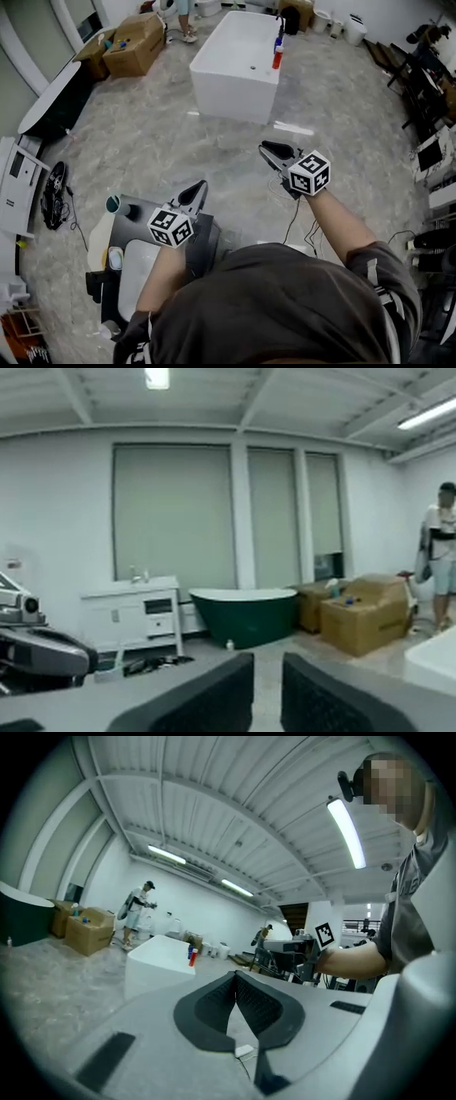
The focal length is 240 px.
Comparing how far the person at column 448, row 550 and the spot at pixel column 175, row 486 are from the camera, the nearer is the person at column 448, row 550.
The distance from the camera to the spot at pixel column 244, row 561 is 11 ft.
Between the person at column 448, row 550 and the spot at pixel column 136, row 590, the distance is 11 ft.
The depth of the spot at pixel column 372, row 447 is 12 ft.
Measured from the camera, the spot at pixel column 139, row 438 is 10 ft away.
